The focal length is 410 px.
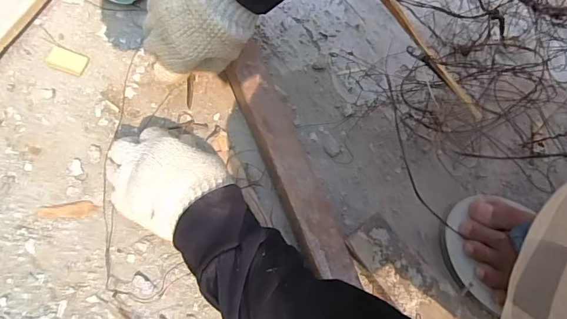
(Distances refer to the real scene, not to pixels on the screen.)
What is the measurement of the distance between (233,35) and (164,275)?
0.774 feet

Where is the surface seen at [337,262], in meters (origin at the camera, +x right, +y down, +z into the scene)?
(0.048, 0.093, 0.371)

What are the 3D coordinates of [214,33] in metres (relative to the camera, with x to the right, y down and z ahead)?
(-0.057, -0.105, 0.343)

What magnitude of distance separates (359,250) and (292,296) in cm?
12.2

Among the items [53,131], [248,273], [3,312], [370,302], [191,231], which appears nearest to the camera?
[370,302]

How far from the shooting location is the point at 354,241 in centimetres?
37.1

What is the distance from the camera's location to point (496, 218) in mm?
394

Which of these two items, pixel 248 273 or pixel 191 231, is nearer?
pixel 248 273

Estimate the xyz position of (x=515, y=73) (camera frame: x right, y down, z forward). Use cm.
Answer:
(25.1, -9.3, 44.7)

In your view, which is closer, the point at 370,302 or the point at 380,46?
the point at 370,302

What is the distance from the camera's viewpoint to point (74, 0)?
18.59 inches

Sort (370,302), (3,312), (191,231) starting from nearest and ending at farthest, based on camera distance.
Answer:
1. (370,302)
2. (191,231)
3. (3,312)

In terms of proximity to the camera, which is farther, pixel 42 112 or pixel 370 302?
pixel 42 112

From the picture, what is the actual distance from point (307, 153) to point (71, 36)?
29.5 cm

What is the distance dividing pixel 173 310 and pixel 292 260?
0.537 ft

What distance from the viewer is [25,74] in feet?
1.478

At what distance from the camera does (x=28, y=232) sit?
0.407 meters

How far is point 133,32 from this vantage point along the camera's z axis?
463 millimetres

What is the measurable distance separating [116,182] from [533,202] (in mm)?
413

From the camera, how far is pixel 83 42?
46.0 centimetres

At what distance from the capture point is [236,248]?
29.8 cm

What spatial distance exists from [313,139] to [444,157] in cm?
14.1

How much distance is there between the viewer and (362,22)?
1.556ft
